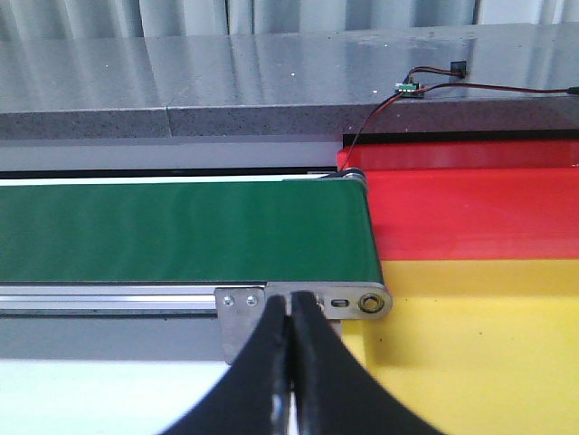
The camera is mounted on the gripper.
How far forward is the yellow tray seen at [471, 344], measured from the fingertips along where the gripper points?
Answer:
17.2 centimeters
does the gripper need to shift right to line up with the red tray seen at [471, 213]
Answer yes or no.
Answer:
yes
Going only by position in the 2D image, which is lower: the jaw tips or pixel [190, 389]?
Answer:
pixel [190, 389]
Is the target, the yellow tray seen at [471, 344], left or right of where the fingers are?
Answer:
right
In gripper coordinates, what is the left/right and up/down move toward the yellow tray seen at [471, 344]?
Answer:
12.9 centimeters right, then 13.6 centimeters down
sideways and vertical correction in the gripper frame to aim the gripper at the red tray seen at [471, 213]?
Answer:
19.3 centimeters right, then 10.4 centimeters down
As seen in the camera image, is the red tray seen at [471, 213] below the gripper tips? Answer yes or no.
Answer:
no
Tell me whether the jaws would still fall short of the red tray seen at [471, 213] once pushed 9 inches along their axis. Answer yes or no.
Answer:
yes
